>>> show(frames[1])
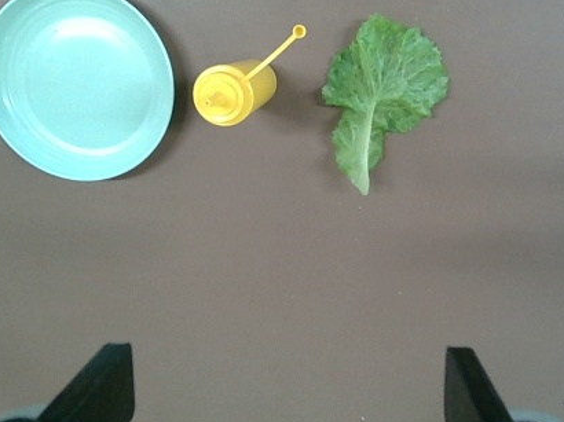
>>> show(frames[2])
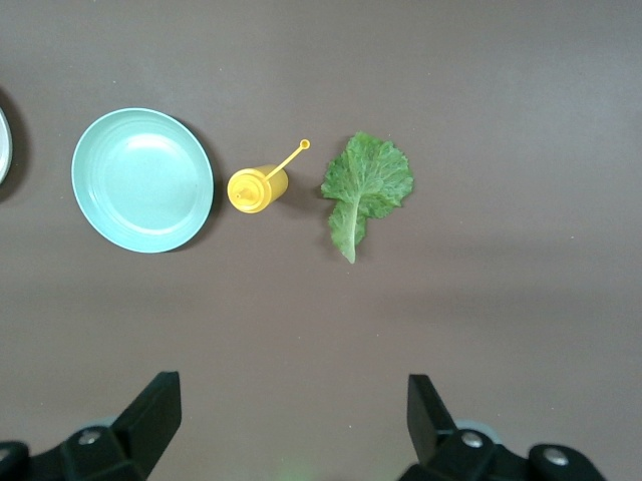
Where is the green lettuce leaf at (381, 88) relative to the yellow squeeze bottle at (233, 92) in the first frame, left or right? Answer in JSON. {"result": "right"}
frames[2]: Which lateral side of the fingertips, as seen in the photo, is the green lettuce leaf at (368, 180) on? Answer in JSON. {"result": "right"}
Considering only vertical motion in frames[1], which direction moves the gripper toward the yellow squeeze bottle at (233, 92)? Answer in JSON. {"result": "up"}
